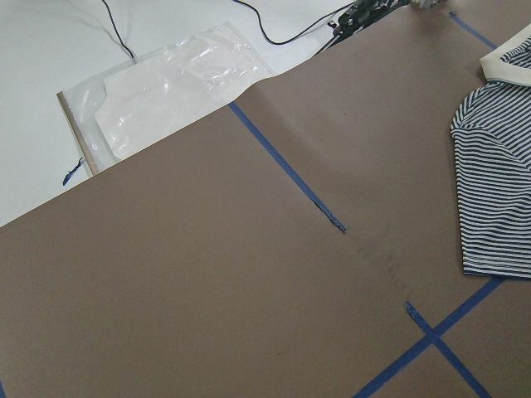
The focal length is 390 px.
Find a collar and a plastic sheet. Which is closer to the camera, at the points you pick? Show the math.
Collar: pixel (496, 70), depth ≈ 56.6 cm
Plastic sheet: pixel (128, 107), depth ≈ 70.1 cm
Comparison: 56.6 < 70.1
Closer: collar
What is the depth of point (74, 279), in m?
0.451
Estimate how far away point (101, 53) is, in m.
0.771
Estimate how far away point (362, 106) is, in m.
0.558
